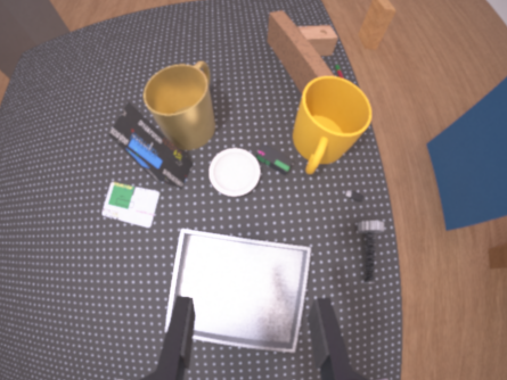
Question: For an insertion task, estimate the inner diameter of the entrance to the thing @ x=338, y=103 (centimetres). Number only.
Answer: 9

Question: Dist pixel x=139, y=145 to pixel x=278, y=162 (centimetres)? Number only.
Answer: 19

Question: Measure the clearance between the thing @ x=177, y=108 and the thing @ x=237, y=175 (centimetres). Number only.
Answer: 3

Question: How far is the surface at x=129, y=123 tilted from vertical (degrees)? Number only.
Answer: 20

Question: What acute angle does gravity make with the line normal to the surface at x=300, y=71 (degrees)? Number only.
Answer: 90

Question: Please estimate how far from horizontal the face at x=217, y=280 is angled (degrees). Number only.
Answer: 0

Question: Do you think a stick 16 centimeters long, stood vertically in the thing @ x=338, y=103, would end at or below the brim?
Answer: no

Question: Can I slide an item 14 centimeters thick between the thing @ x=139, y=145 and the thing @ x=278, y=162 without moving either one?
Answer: no

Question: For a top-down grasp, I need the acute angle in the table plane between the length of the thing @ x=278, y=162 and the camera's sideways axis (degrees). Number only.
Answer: 31

